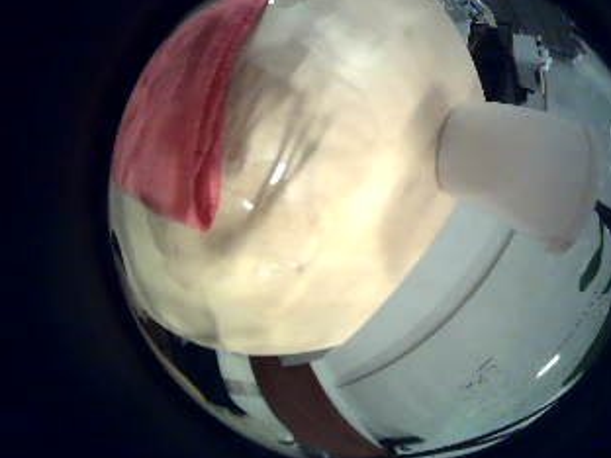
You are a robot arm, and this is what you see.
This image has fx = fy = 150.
Does pixel (277, 202) or pixel (451, 269) sit farther from the camera?
Ranking pixel (277, 202) and pixel (451, 269) by depth, the farther comes out as pixel (451, 269).

How far does the camera sit from pixel (398, 265)? A rough figure will do.
Pixel (398, 265) has a depth from the camera of 0.24 metres.

Seen from the camera, which is farther off, pixel (431, 247) or pixel (365, 159)?
Between pixel (431, 247) and pixel (365, 159), the one lying at greater depth is pixel (431, 247).

